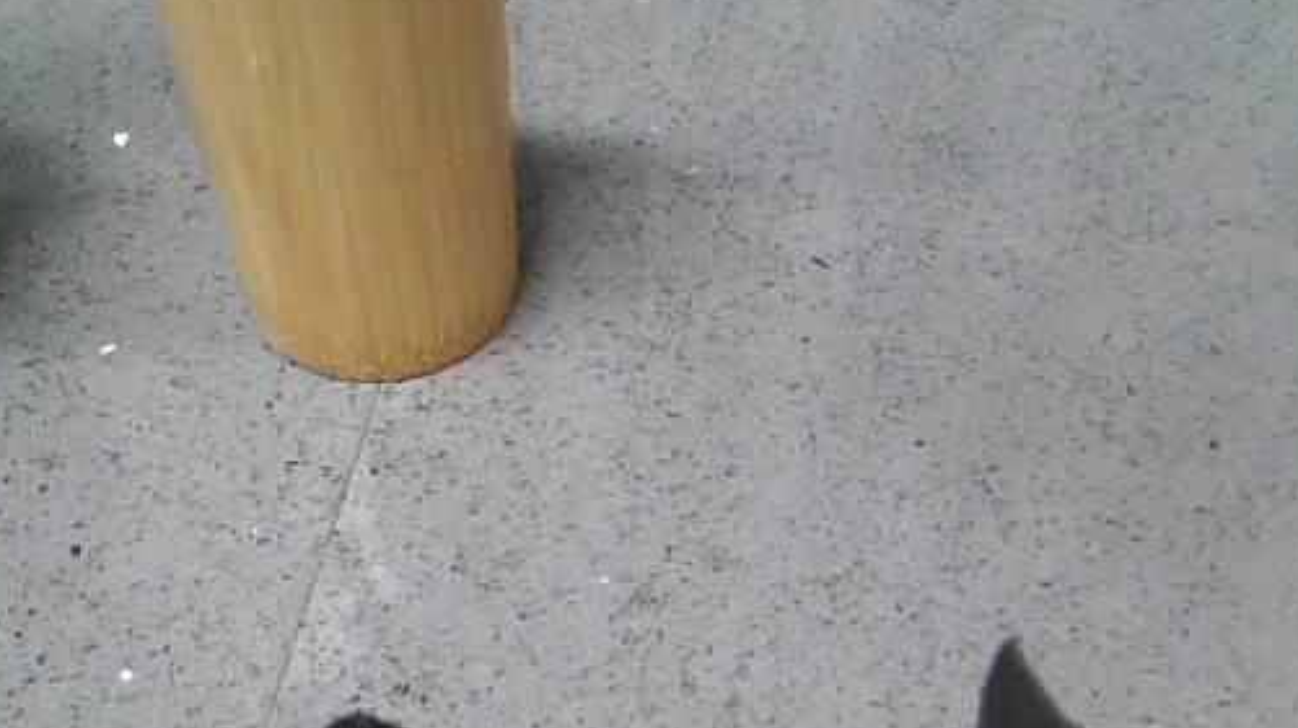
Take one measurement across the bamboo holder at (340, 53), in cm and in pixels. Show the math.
True size ≈ 7.5 cm
Edges: (195, 121), (509, 107)
Apparent size = sqrt((509 - 195)^2 + (121 - 107)^2) = 314 px
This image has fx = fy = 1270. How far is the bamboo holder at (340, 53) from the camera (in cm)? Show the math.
Distance = focal length * true size / apparent size = 1270 * 7.5 / 314 = 30.3 cm
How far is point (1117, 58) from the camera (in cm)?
47.3
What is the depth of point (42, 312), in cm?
37.6
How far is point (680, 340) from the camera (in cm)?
38.0
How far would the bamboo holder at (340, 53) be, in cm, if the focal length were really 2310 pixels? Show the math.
Distance = focal length * true size / apparent size = 2310 * 7.5 / 314 = 55.2 cm
